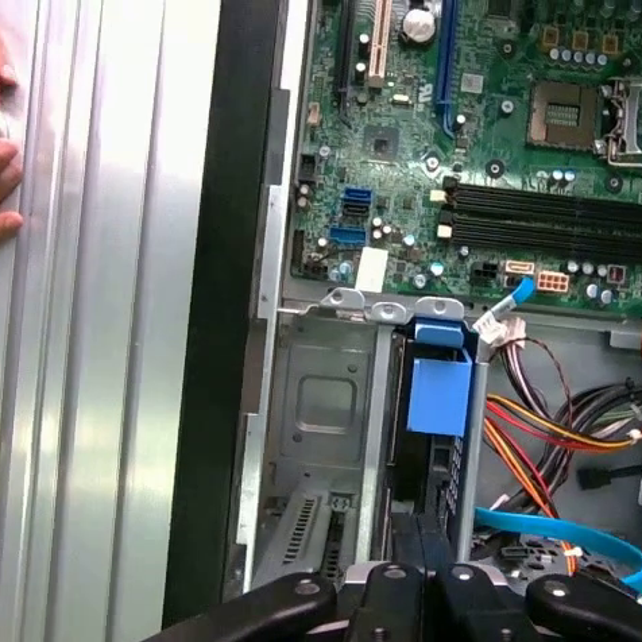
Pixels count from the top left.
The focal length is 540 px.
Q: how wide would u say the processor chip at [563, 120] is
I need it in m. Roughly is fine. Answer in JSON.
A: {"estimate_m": 0.04}
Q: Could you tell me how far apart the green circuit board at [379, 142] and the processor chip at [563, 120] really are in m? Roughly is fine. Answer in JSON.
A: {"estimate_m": 0.11}
